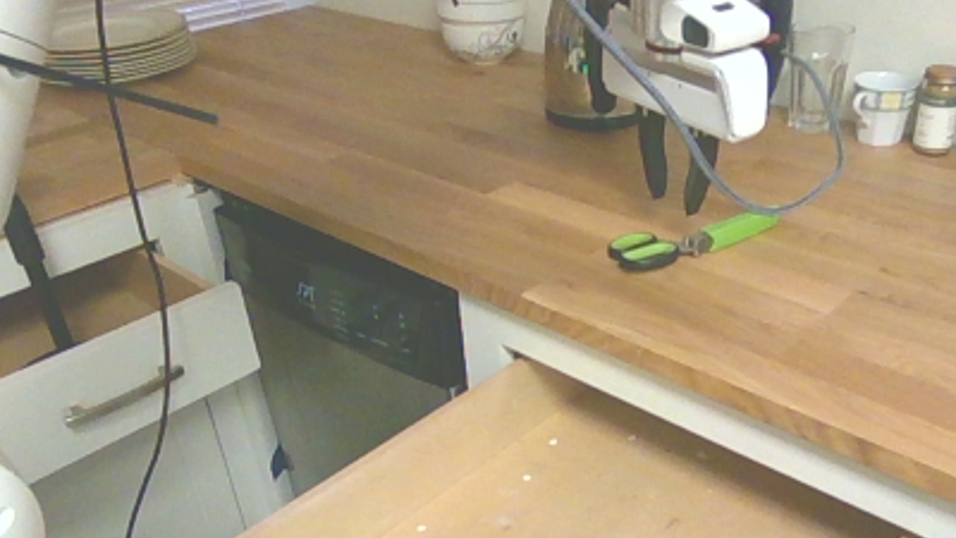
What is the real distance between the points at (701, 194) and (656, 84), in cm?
11.4
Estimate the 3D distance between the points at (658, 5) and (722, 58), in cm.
7.5
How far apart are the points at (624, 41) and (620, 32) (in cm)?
1.0
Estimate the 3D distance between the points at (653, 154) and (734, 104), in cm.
14.9
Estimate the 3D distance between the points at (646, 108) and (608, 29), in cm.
8.4
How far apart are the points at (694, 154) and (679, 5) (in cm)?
14.0
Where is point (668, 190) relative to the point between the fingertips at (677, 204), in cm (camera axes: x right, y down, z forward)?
-0.9, -1.7, 1.3
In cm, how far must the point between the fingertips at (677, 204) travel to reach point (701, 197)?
3.6
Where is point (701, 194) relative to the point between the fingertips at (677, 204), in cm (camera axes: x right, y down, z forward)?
2.0, -0.5, -3.1
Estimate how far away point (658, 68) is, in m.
0.87
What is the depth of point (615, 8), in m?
0.91
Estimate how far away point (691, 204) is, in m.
0.91
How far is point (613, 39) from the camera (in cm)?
90.7
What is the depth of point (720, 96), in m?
0.81
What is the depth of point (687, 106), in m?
0.85
